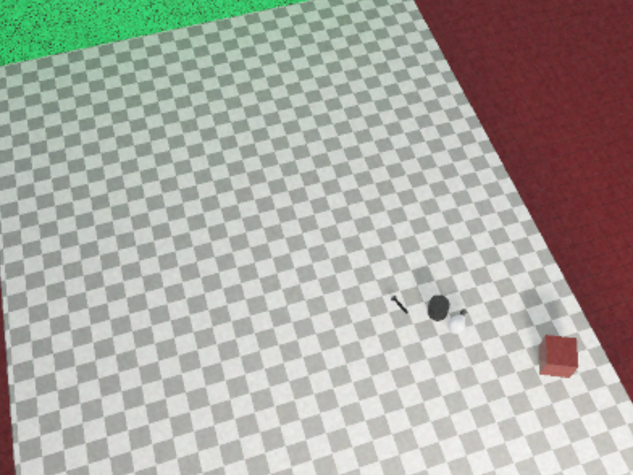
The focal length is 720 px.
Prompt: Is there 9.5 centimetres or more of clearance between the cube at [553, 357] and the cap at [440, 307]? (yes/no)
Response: yes

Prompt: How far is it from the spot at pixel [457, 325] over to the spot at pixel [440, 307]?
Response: 3.7 centimetres

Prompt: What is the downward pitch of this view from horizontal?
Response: 60°

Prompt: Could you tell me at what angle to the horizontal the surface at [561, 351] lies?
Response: 0°

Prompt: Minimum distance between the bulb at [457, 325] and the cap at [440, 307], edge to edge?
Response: 0.8 centimetres

